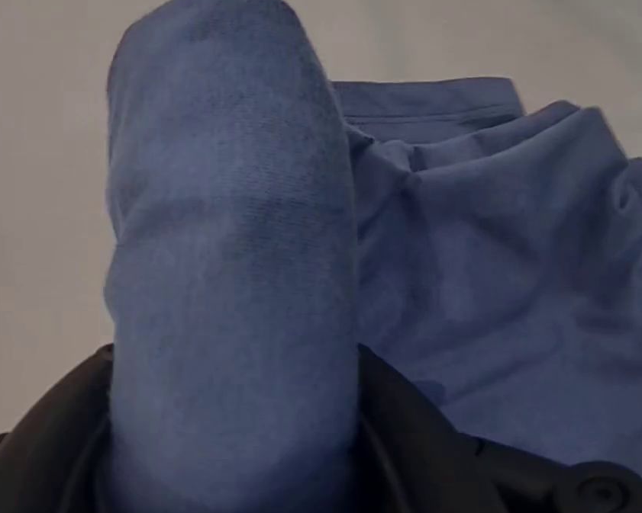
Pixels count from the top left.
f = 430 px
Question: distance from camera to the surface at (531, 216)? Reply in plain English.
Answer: It's 6.0 inches away.

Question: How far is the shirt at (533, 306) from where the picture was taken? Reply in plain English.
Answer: 6.0 inches from the camera.

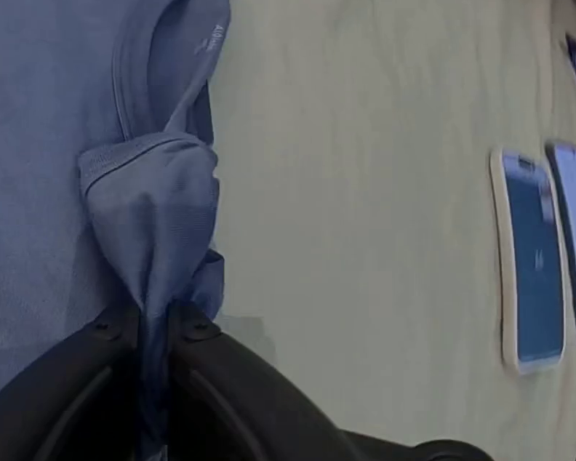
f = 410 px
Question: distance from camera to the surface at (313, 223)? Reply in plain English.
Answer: It's 8.3 inches away.

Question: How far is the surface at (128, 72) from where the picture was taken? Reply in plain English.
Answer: 7.1 inches from the camera.

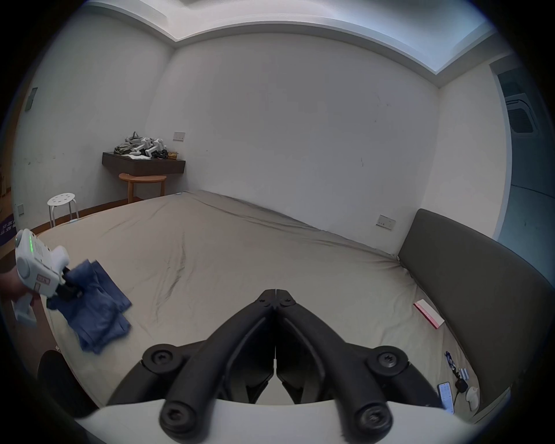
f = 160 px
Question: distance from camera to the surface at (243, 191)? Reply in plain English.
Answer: It's 55.8 inches away.

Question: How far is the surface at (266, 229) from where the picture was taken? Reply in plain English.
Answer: 40.2 inches from the camera.

